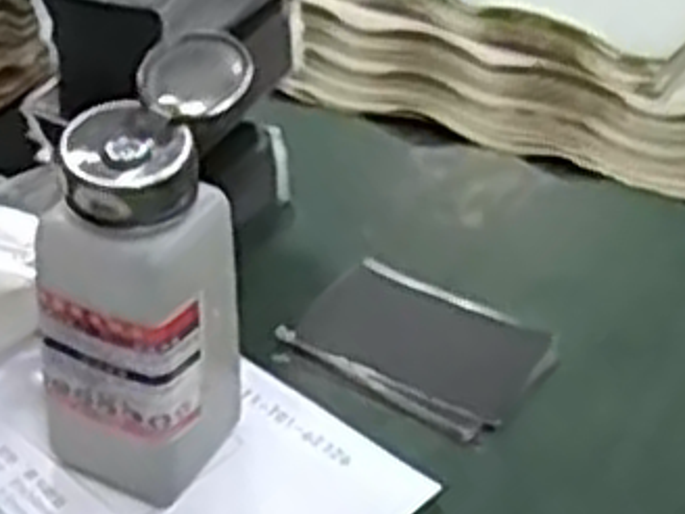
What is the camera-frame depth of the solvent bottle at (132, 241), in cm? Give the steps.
Edge pixels: (158, 45), (144, 502)
Physical span across the view ≈ 15.0 cm
Span in the image = √((158 - 144)² + (502 - 45)²) = 457 px
Focal length ≈ 1400 px
Depth = focal length × physical span / span in the image = 1400 × 15.0 / 457 = 46.0 cm
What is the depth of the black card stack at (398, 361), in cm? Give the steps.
Edge pixels: (319, 294), (525, 398)
Physical span across the view ≈ 8.8 cm
Span in the image = √((525 - 319)² + (398 - 294)²) = 231 px
Depth = focal length × physical span / span in the image = 1400 × 8.8 / 231 = 53.3 cm
